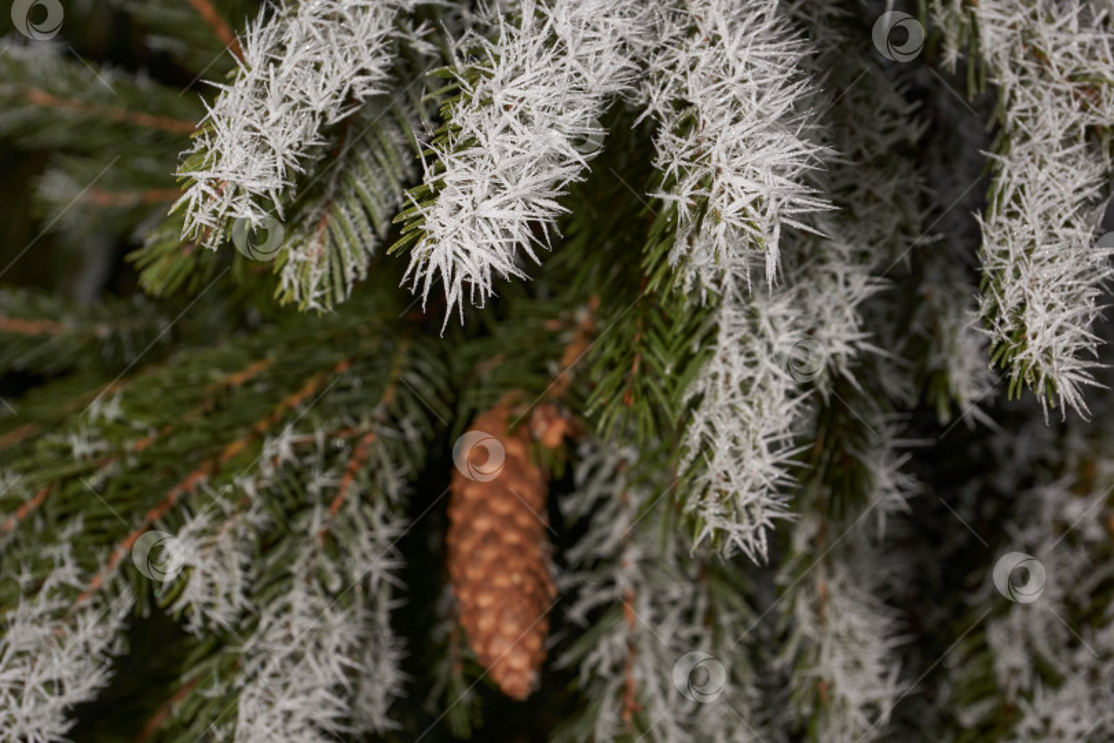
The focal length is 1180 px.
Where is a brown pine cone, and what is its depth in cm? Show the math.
Position in the image: (499, 551)
Opposite edges: (488, 410), (513, 696)
Span in the image = sqrt((513 - 488)^2 + (696 - 410)^2) = 287 px
Physical span ≈ 10.5 cm
Distance = focal length * physical span / span in the image = 1180 * 10.5 / 287 = 43.2 cm
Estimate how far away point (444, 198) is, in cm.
28.9
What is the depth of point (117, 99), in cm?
56.0
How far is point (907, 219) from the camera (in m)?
0.408
